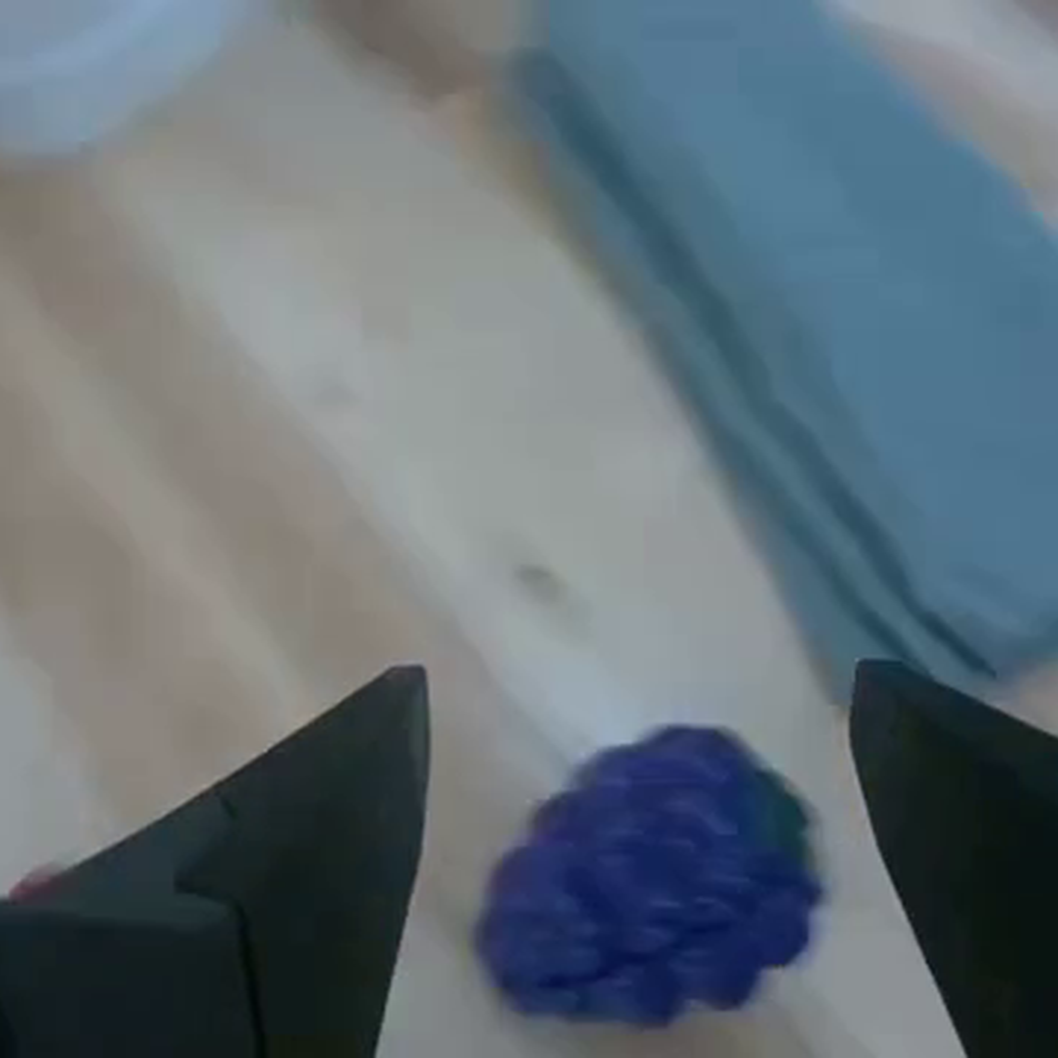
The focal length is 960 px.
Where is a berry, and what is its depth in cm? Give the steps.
Pixel: (648, 877)
Edges: (555, 795), (748, 1000)
Span in pixels = √((748 - 555)² + (1000 - 795)²) = 282 px
True span ≈ 4.7 cm
Distance from the camera = focal length · true span / span in pixels = 960 · 4.7 / 282 = 16.0 cm
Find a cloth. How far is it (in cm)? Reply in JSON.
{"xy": [903, 412], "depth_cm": 23.3}
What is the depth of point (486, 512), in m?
0.234
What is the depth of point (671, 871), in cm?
15.6
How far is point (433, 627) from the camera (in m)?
0.220
